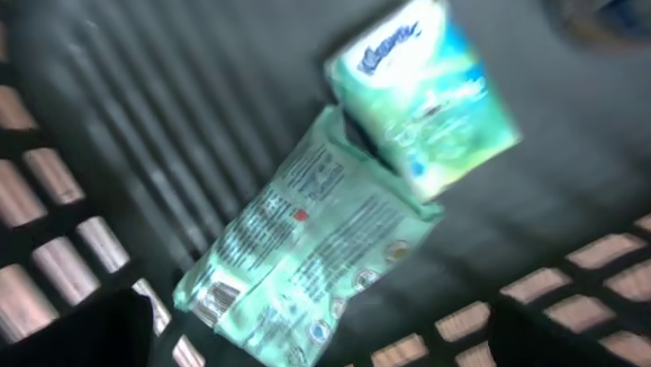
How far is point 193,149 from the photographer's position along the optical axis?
17.6cm

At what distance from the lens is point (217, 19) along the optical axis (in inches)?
6.44

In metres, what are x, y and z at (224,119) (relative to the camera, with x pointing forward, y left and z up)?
(0.174, 0.049, 0.030)

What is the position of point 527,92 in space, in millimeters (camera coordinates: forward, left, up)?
(179, -99, 44)

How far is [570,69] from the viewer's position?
0.177 meters

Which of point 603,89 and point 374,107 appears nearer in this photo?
point 374,107

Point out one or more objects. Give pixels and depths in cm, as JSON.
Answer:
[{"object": "green tissue pack", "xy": [424, 89], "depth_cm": 14.9}, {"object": "blurred mint-green packet", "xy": [307, 247], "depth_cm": 16.6}]

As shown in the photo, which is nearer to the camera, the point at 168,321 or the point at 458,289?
the point at 168,321

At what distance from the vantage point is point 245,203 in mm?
183

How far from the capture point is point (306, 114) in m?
0.175

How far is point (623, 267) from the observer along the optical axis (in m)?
0.163

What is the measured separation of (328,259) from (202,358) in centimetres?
8.3

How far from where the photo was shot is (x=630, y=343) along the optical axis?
0.448 ft

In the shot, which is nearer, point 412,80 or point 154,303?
point 412,80

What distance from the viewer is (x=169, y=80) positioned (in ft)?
0.554

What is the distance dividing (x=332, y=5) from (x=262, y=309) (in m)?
0.144

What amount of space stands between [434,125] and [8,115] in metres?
0.173

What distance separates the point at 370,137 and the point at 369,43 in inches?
1.53
